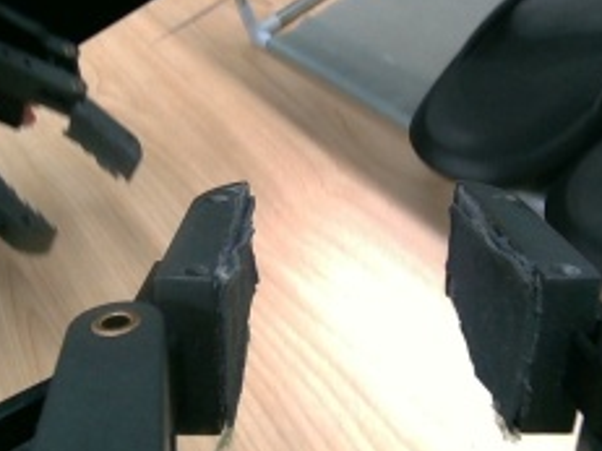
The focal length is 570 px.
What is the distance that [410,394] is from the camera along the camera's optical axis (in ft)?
0.81

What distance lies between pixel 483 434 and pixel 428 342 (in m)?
0.04

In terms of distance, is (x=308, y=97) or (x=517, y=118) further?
(x=308, y=97)

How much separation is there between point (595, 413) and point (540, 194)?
0.22 meters

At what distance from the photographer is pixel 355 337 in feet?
0.89

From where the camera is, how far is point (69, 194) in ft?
1.29

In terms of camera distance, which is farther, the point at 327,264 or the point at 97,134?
the point at 327,264

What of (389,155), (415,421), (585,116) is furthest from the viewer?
(389,155)

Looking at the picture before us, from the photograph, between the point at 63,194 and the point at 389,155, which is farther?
the point at 63,194

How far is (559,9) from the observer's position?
0.32 meters

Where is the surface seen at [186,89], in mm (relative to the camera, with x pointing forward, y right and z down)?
(433, -88, -105)

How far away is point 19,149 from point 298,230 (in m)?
0.26

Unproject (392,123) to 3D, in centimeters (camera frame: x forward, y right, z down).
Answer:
(35.0, 5.7, -6.4)

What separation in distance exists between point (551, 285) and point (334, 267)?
0.745ft

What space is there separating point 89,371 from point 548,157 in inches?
9.69

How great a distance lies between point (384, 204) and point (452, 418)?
120mm

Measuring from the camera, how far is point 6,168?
43.4cm

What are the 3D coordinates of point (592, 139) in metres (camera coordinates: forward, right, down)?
(0.262, 0.137, -0.041)

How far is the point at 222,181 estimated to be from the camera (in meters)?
0.36

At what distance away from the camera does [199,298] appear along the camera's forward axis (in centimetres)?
7.4

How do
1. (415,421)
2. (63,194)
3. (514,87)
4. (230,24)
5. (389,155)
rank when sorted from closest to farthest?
(415,421) → (514,87) → (389,155) → (63,194) → (230,24)

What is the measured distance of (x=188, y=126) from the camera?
403 millimetres

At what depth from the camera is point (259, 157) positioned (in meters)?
0.36
